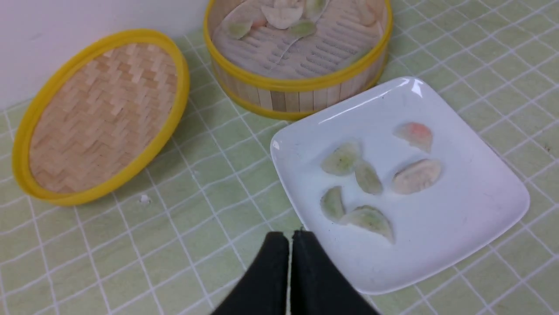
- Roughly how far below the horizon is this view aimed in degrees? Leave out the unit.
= 57
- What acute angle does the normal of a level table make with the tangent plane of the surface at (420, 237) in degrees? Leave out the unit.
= 88
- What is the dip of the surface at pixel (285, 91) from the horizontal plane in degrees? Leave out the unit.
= 89
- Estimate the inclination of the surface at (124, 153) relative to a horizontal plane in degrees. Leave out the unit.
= 28
